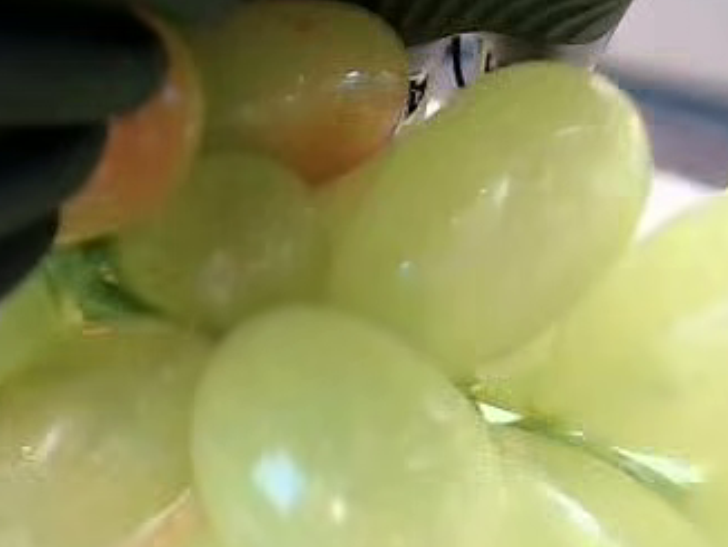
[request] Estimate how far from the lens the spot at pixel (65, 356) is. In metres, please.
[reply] 0.080 m
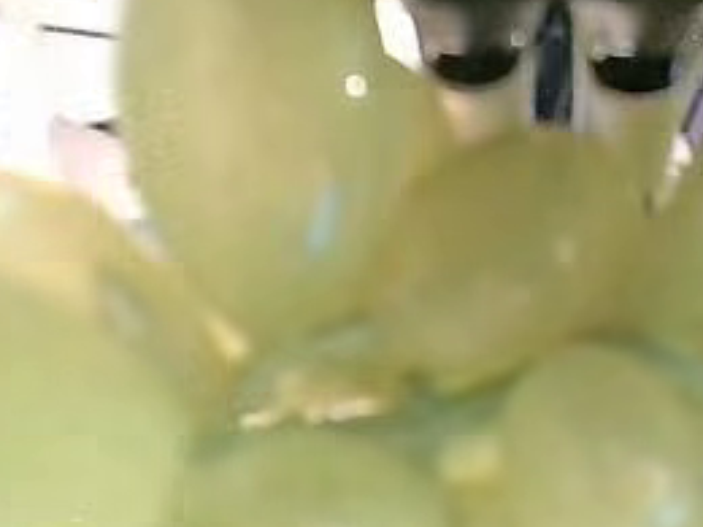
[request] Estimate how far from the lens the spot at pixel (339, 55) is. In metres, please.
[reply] 0.076 m
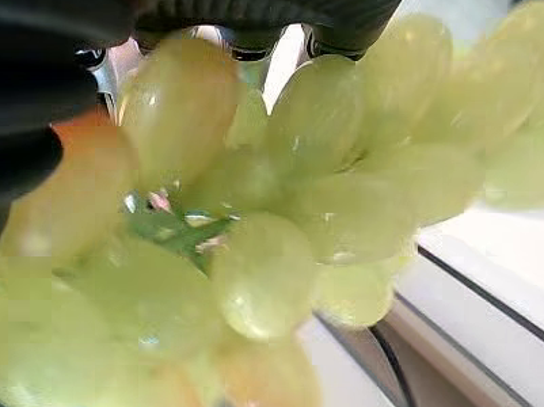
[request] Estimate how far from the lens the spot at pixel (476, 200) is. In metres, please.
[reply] 0.117 m
